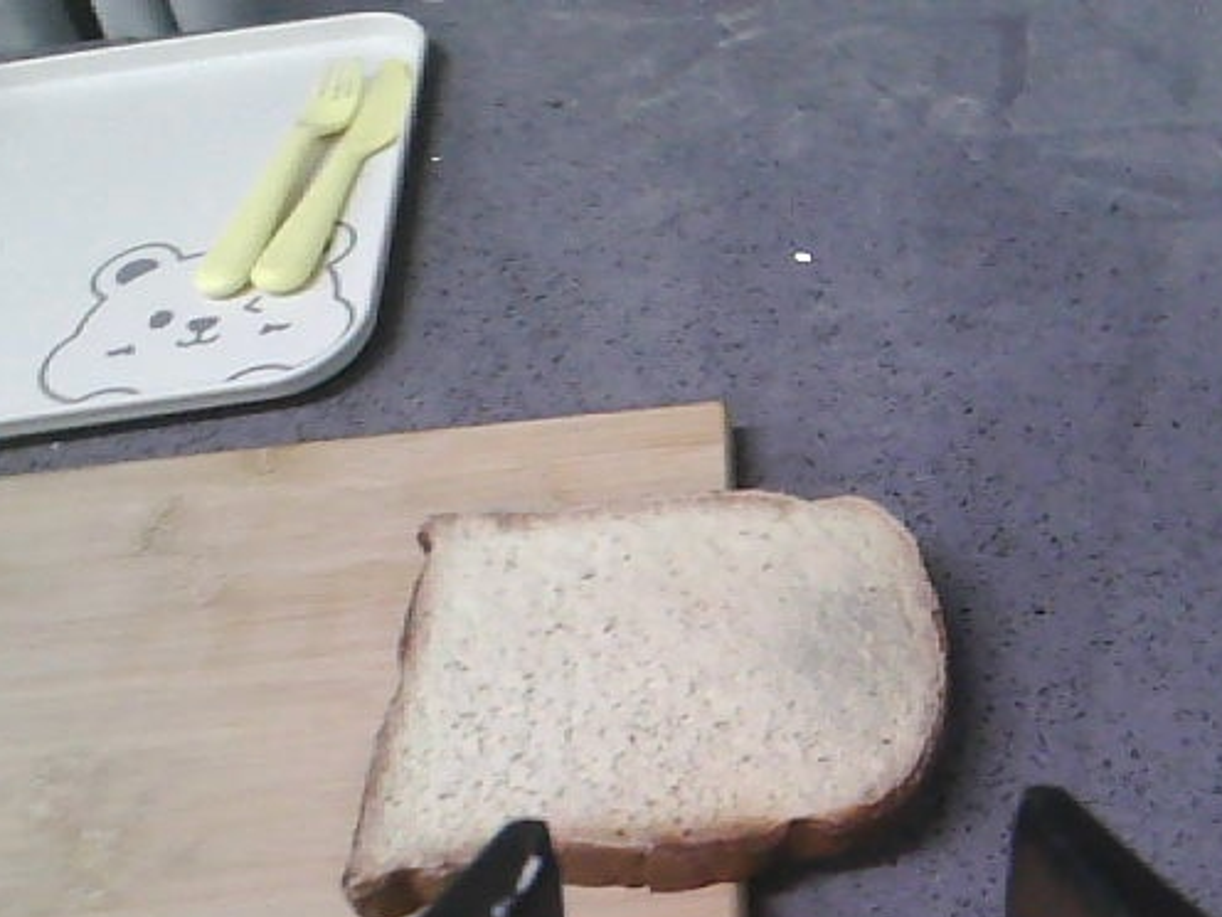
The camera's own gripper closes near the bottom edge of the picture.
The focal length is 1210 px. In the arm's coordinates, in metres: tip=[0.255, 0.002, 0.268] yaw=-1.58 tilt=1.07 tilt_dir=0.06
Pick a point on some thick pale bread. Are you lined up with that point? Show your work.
Thick pale bread: at (698, 684)
Spot straight below the gripper: below the picture
Offset right in the picture ≈ -0.040 m
Offset up in the picture ≈ 0.119 m
Picture right, in the arm's axes = (cos(yaw), sin(yaw)) = (cos(-1.58), sin(-1.58)) = (-0.009, -1.000)
Picture up, in the arm's axes = (-sin(yaw), cos(yaw)) = (1.000, -0.009)
Move = offset right × picture right + offset up × picture up = -0.040 × (-0.009, -1.000) + 0.119 × (1.000, -0.009) = (0.119, 0.039) m
Goal = tip + move = (0.255, 0.002) + (0.119, 0.039) = (0.374, 0.041) m
Length of the move = √(0.119² + 0.039²) = 0.125 m
Lined up (within 0.02 m)? 0.125 ≥ 0.02, so no
